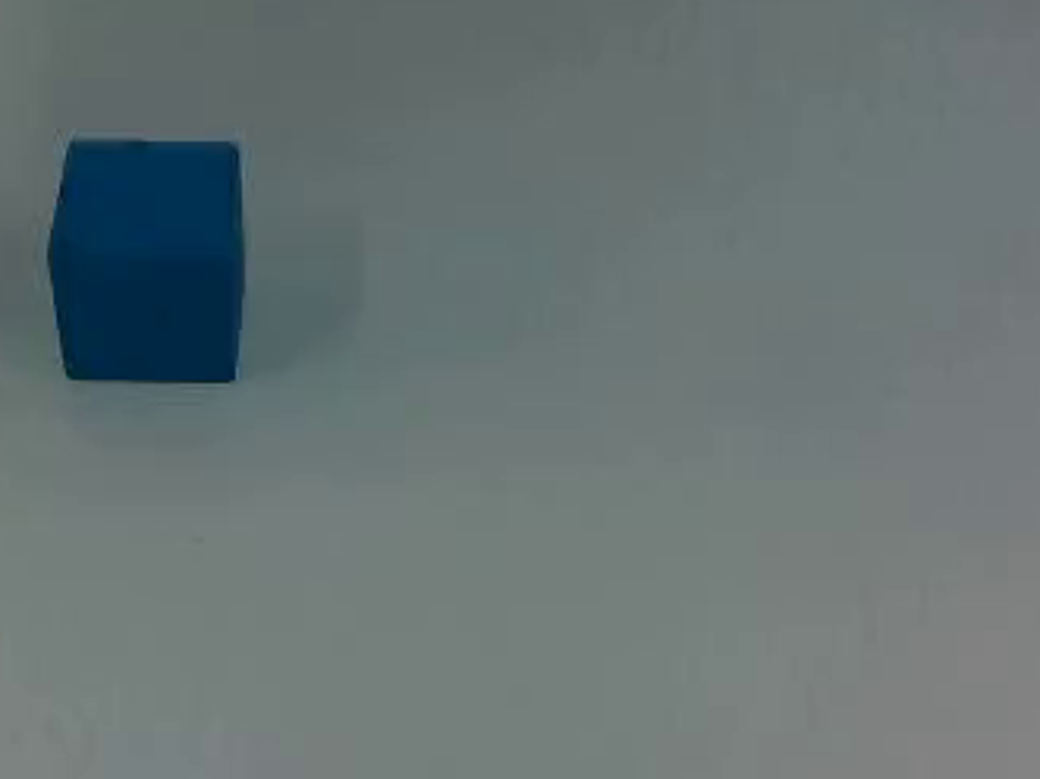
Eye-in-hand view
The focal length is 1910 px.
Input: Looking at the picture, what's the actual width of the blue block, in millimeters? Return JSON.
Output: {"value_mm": 53}
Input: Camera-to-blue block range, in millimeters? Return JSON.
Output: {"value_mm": 526}
